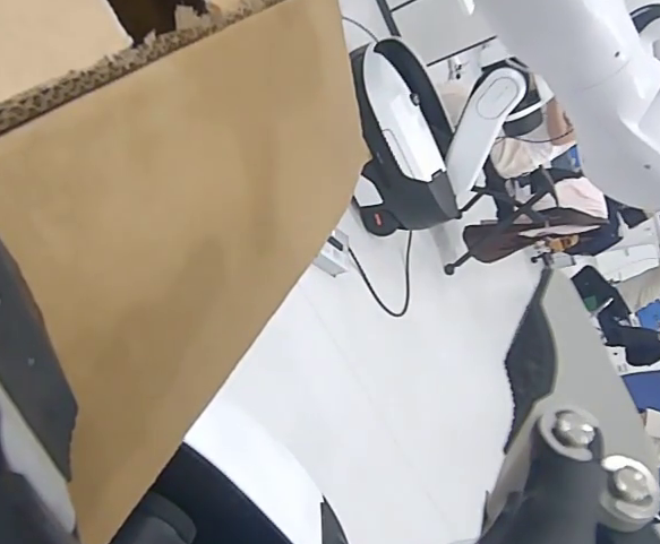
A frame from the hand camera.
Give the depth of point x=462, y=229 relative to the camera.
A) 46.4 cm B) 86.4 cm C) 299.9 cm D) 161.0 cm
C
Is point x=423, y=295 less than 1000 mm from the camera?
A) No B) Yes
A
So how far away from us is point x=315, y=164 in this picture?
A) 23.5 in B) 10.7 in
B
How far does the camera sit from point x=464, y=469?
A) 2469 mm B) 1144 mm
A
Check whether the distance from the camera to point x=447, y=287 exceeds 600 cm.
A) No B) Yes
A
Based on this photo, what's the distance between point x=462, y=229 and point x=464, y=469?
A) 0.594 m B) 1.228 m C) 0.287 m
B
